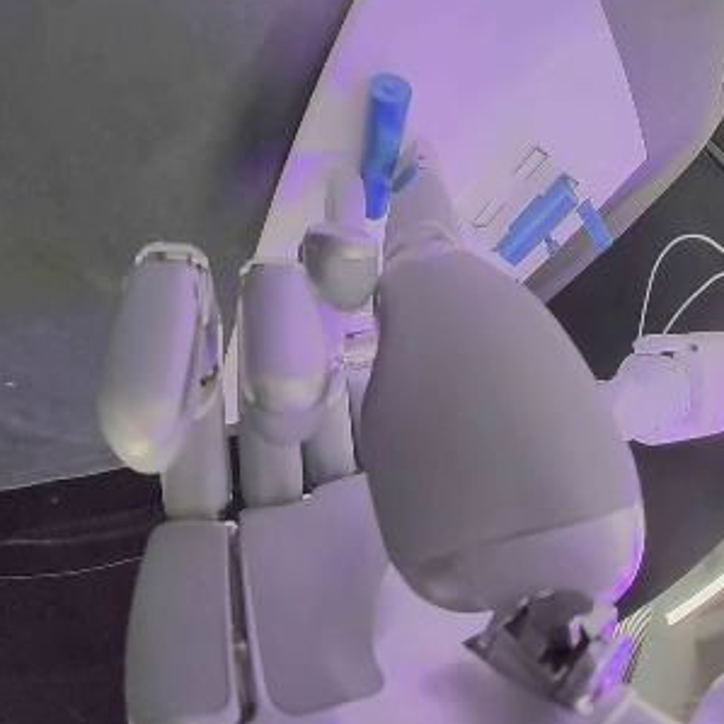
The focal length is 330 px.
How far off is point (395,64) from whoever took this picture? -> 87mm.
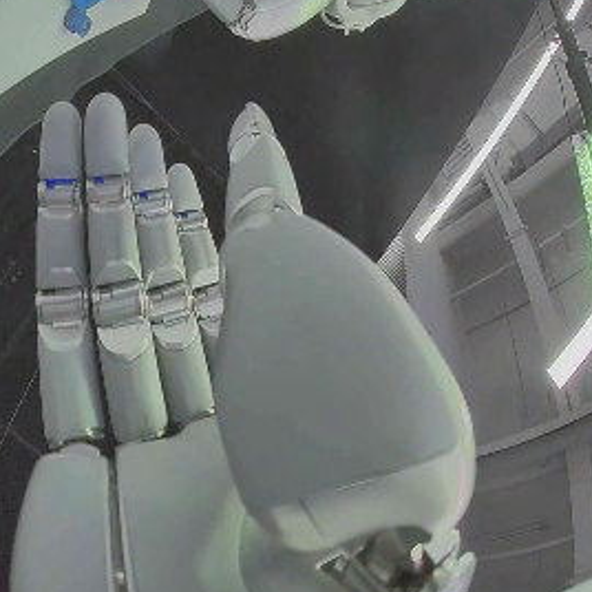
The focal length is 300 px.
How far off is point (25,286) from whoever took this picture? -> 548mm.
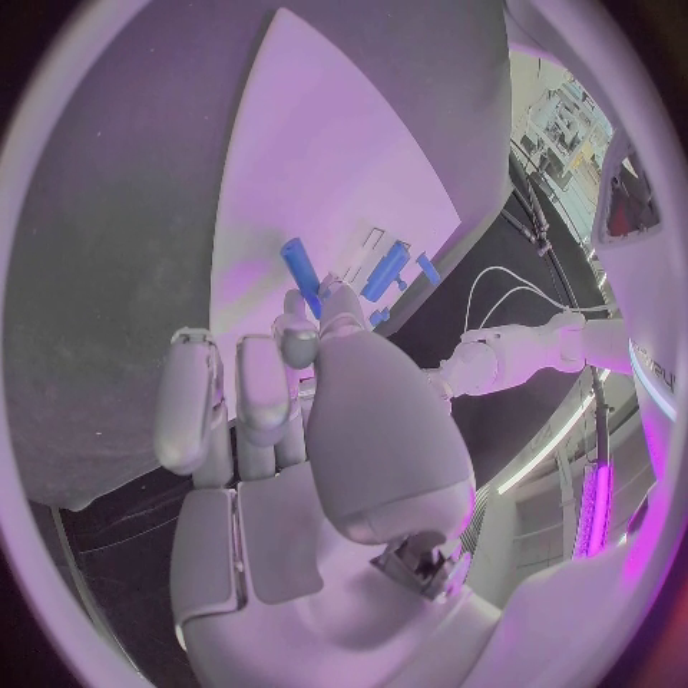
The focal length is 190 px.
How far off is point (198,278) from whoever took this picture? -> 99mm.
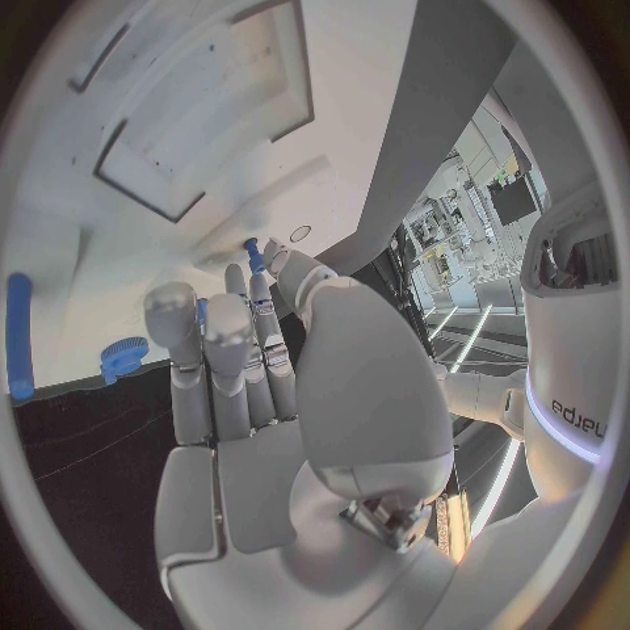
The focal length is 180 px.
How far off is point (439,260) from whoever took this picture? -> 2747mm.
